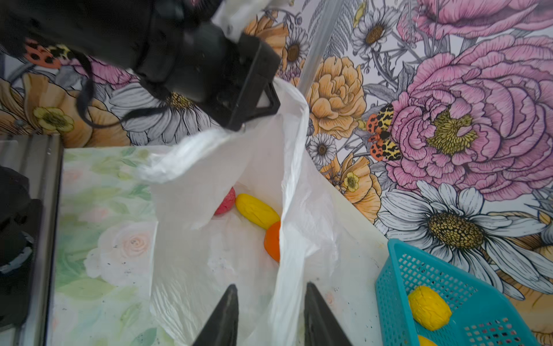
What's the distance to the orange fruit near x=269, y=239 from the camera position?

Around 0.405 m

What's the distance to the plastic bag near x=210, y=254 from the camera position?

Around 0.374 m

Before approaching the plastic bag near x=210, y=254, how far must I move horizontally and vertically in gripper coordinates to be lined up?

0.114 m left, 0.195 m down

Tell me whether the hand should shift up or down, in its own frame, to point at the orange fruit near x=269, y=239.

Down

